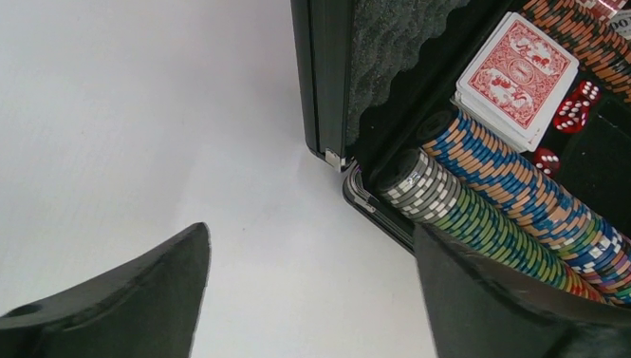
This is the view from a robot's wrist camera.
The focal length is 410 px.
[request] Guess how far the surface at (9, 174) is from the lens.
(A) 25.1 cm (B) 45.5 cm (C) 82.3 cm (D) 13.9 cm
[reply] (A) 25.1 cm
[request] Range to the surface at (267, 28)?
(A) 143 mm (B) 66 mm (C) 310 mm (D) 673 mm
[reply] (C) 310 mm
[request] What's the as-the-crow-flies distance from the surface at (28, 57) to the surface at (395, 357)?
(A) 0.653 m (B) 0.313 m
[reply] (B) 0.313 m
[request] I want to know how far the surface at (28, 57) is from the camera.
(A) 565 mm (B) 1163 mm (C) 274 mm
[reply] (C) 274 mm
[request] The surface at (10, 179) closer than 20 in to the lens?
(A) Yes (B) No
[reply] (A) Yes
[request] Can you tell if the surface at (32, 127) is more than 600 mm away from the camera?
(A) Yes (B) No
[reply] (B) No
